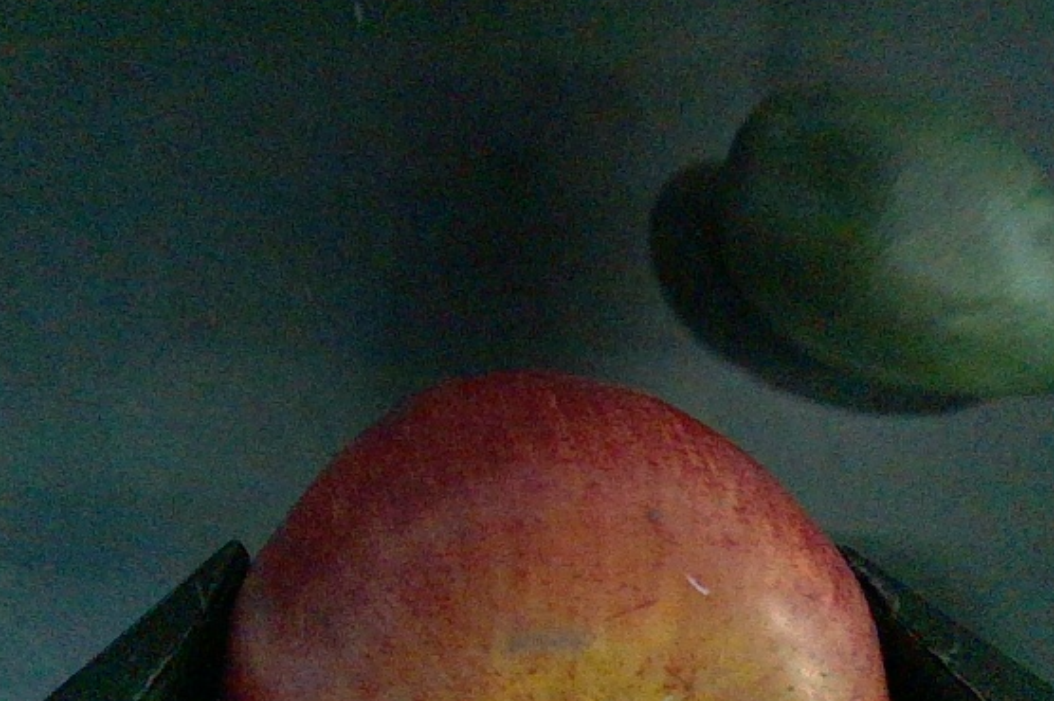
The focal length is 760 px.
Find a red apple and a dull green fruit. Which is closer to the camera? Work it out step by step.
Red apple: at (562, 605), depth ≈ 6.4 cm
Dull green fruit: at (903, 247), depth ≈ 16.4 cm
Comparison: 6.4 < 16.4
Closer to the camera: red apple
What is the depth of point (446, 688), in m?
0.06
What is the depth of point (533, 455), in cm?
7.1
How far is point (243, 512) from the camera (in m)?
0.20
